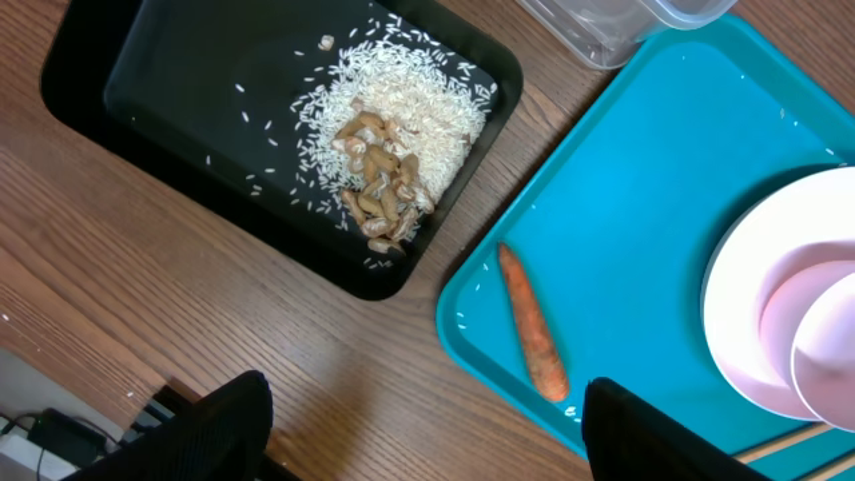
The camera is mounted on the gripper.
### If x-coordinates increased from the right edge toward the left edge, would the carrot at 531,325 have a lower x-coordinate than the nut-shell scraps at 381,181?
yes

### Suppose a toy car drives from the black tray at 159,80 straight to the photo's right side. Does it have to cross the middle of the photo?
yes

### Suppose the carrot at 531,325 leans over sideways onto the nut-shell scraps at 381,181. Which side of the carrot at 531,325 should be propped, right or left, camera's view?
left

